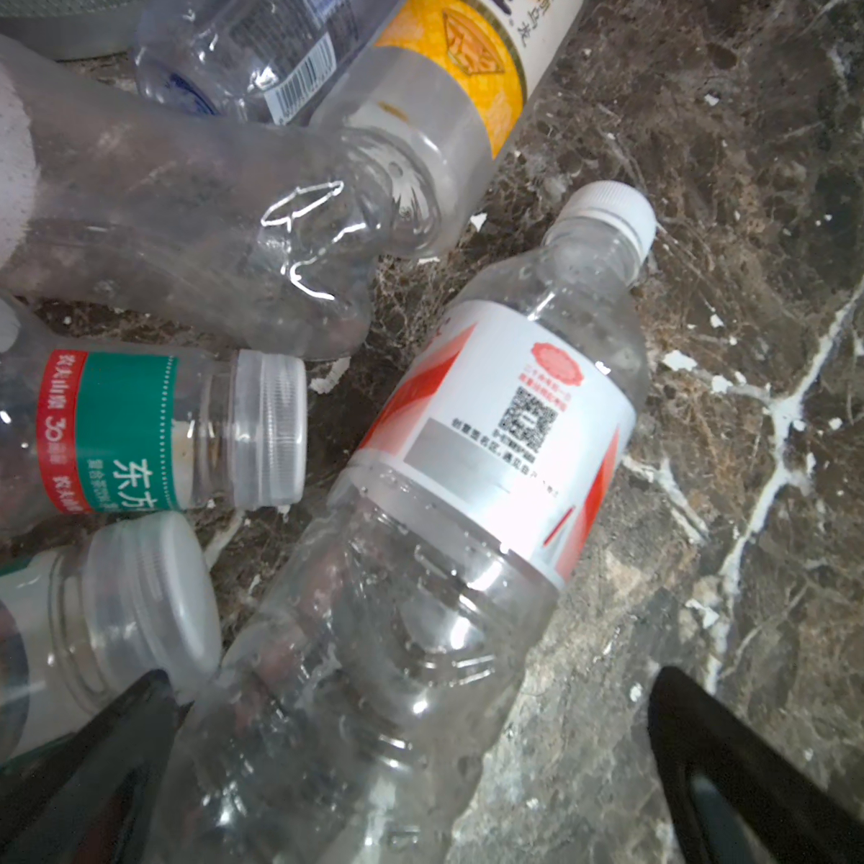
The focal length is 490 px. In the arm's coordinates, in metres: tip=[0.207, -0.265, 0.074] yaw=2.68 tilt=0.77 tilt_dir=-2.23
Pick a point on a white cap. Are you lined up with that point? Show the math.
White cap: pixel (611, 202)
Spot straight below the gripper: (402, 695)
Offset right in the picture ≈ 0.071 m
Offset up in the picture ≈ 0.127 m
Picture right, in the arm's axes = (cos(yaw), sin(yaw)) = (cos(2.68), sin(2.68)) = (-0.895, 0.445)
Picture up, in the arm's axes = (-sin(yaw), cos(yaw)) = (-0.445, -0.895)
Move = offset right × picture right + offset up × picture up = 0.071 × (-0.895, 0.445) + 0.127 × (-0.445, -0.895) = (-0.120, -0.082) m
Target = tip + move = (0.207, -0.265) + (-0.120, -0.082) = (0.087, -0.347) m
Distance to move = √((-0.120)² + (-0.082)²) = 0.145 m
Lined up (within 0.02 m)? 0.145 ≥ 0.02, so no
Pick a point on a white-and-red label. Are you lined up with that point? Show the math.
White-and-red label: pixel (505, 421)
Spot straight below the gripper: (402, 695)
Offset right in the picture ≈ 0.024 m
Offset up in the picture ≈ 0.053 m
Picture right, in the arm's axes = (cos(yaw), sin(yaw)) = (cos(2.68), sin(2.68)) = (-0.895, 0.445)
Picture up, in the arm's axes = (-sin(yaw), cos(yaw)) = (-0.445, -0.895)
Move = offset right × picture right + offset up × picture up = 0.024 × (-0.895, 0.445) + 0.053 × (-0.445, -0.895) = (-0.045, -0.037) m
Target = tip + move = (0.207, -0.265) + (-0.045, -0.037) = (0.162, -0.302) m
Distance to move = √((-0.045)² + (-0.037)²) = 0.058 m
Lined up (within 0.02 m)? 0.058 ≥ 0.02, so no
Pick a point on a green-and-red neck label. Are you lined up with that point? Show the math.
Green-and-red neck label: pixel (102, 394)
Spot straight below the gripper: (402, 695)
Offset right in the picture ≈ -0.067 m
Offset up in the picture ≈ 0.058 m
Picture right, in the arm's axes = (cos(yaw), sin(yaw)) = (cos(2.68), sin(2.68)) = (-0.895, 0.445)
Picture up, in the arm's axes = (-sin(yaw), cos(yaw)) = (-0.445, -0.895)
Move = offset right × picture right + offset up × picture up = -0.067 × (-0.895, 0.445) + 0.058 × (-0.445, -0.895) = (0.034, -0.082) m
Target = tip + move = (0.207, -0.265) + (0.034, -0.082) = (0.241, -0.347) m
Distance to move = √(0.034² + (-0.082)²) = 0.089 m
Lined up (within 0.02 m)? 0.089 ≥ 0.02, so no
